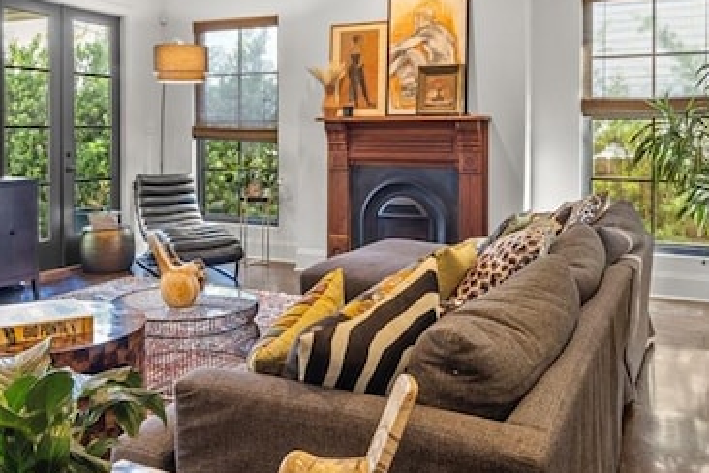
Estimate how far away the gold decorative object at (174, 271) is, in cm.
331.8
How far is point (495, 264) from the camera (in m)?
2.219
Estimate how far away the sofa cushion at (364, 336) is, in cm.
150.4
